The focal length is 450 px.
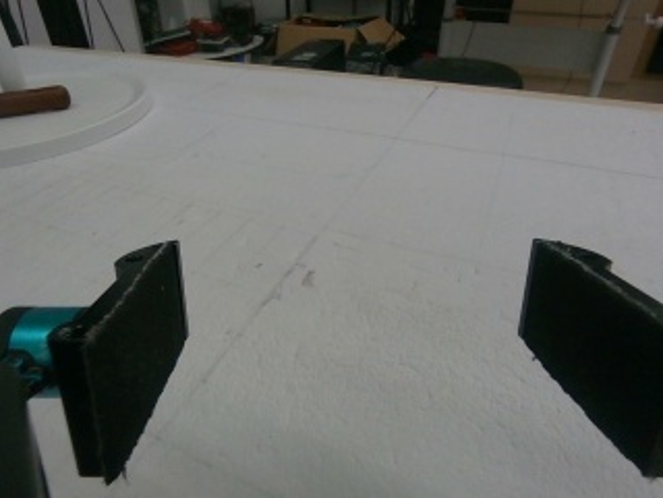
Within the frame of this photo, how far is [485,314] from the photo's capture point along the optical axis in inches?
7.18

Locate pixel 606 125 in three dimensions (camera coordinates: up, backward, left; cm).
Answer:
(9.1, -34.2, -20.2)

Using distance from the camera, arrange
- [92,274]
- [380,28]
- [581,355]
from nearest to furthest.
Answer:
[581,355] < [92,274] < [380,28]

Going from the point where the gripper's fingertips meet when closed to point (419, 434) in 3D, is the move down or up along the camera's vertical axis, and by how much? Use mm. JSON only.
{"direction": "down", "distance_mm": 51}

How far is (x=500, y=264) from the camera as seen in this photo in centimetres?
20.8

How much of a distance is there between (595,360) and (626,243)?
0.169 m

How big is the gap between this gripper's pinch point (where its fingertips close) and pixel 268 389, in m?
0.062

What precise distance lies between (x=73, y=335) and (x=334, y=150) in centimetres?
26.2

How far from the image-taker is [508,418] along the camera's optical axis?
145 millimetres

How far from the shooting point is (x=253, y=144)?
0.317 metres

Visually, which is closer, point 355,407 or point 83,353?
point 83,353

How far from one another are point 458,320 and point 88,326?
0.476 ft

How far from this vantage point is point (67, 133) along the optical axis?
1.010 ft

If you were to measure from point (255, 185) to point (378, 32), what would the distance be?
265.4 centimetres

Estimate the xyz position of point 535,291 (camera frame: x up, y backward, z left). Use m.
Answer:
(-0.009, -0.099, -0.044)

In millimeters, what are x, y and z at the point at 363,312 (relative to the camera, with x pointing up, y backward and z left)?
(-25, -182, -13)

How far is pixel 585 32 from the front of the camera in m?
1.663

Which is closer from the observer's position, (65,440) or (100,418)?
(100,418)

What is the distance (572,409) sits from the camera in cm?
14.7

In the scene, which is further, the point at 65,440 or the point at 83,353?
the point at 65,440

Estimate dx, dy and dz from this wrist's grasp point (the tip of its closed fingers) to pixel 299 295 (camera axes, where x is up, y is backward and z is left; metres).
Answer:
(-0.013, -0.078, 0.016)

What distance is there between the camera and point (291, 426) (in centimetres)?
14.1

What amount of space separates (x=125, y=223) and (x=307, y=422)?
0.510 ft

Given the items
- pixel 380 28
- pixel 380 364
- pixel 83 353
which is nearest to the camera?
pixel 83 353

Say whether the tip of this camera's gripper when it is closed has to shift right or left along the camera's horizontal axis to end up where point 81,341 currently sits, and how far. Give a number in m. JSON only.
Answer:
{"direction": "left", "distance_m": 0.036}

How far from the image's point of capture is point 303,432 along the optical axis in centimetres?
14.0

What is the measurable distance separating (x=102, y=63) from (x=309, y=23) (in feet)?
8.180
